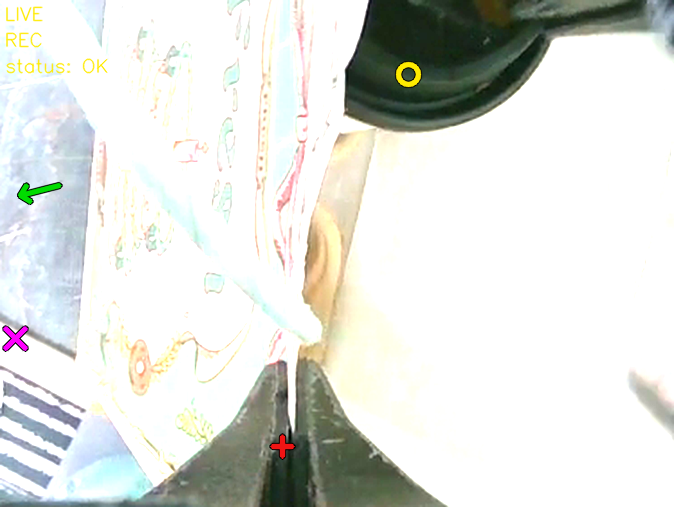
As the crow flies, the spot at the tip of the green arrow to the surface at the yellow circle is 26 cm.
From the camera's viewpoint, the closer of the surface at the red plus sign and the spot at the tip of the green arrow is the surface at the red plus sign.
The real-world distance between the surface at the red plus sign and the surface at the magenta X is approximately 31 cm.
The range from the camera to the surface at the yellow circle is 19 cm.
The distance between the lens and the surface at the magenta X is 36 cm.
